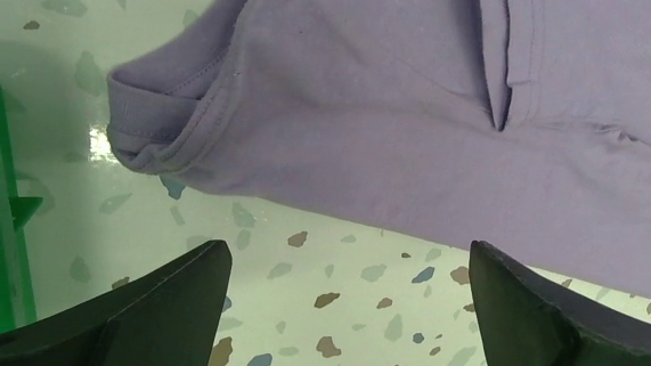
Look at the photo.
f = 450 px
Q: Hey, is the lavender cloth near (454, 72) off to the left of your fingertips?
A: No
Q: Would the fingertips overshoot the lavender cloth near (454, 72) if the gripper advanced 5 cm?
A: No
